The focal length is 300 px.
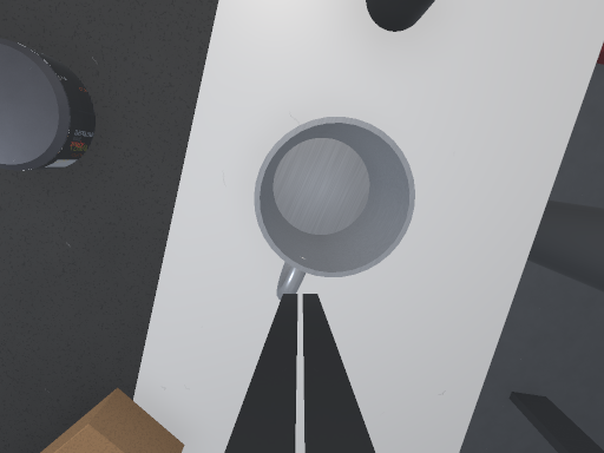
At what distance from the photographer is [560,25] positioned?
22.5 centimetres

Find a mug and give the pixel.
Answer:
(333, 199)

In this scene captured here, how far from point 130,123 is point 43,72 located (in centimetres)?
5.6

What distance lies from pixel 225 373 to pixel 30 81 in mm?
273

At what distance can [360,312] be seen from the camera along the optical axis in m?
0.272

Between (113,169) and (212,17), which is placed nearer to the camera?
(212,17)

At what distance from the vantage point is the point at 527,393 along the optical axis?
112.8cm

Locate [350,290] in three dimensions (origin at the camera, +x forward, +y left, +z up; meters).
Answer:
(0.268, -0.044, -0.058)

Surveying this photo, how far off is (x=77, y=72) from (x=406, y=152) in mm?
264

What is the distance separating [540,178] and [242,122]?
25.2 cm

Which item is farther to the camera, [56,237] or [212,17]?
[56,237]

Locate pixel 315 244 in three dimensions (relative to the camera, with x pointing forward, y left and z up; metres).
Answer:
(0.219, -0.010, -0.014)

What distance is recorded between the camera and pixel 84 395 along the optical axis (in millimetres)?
285

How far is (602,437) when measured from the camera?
46.31 inches

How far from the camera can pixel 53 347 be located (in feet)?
0.899

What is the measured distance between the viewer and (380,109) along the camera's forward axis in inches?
9.29

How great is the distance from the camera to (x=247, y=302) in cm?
26.9

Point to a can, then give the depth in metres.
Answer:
[41,111], 0.199 metres
